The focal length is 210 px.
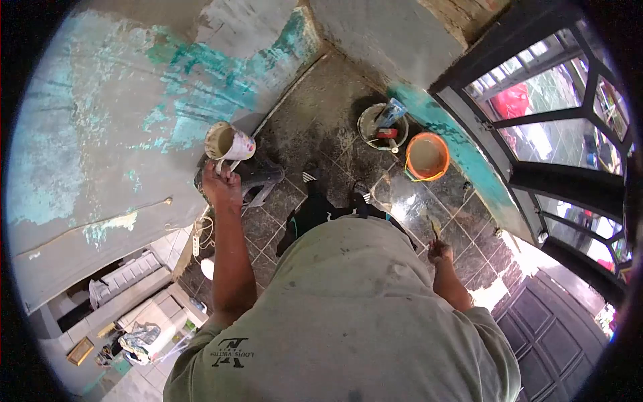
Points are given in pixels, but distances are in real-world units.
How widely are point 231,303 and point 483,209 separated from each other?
1758 millimetres

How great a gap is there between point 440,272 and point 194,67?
1.128 m

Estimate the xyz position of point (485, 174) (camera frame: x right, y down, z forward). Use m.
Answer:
(0.983, -0.174, 0.956)

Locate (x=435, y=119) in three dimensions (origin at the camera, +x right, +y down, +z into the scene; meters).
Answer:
(0.628, -0.468, 0.961)

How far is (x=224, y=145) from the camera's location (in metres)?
0.465

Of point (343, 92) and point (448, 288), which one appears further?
point (343, 92)

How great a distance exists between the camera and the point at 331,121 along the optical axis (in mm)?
1330

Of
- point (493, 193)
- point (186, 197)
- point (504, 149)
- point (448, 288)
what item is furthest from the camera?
point (186, 197)

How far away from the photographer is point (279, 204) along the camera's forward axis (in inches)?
60.61

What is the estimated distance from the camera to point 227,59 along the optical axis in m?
0.663

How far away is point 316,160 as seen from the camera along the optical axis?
1.393 meters

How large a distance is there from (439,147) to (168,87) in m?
1.384

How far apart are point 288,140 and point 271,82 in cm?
44.4

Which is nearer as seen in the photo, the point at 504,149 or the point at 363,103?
the point at 504,149

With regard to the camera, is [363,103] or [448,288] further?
[363,103]

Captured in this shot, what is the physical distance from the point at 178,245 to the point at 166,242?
0.669ft

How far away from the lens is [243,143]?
17.43 inches

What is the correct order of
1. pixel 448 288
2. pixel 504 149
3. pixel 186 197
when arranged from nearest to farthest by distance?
pixel 448 288
pixel 504 149
pixel 186 197

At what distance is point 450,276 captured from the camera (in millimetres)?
482

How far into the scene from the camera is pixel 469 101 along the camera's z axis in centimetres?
68.5

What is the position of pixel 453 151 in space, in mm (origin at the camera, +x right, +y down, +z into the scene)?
(840, -333, 1108)

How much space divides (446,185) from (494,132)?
620mm

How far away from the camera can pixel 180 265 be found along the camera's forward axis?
184.9 centimetres
